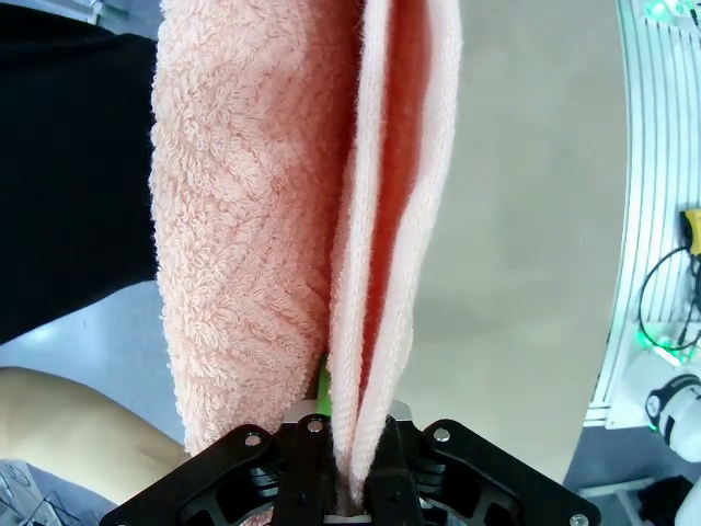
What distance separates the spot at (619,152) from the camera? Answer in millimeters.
Roughly 445 millimeters from the viewpoint.
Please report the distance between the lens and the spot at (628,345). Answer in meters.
Around 0.634 meters.
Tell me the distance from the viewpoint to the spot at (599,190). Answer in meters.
Roughly 0.462 meters.
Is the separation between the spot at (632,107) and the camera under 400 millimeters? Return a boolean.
False
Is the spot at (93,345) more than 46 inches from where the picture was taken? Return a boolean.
True
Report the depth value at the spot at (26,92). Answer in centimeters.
I'd estimate 26.3 centimeters.
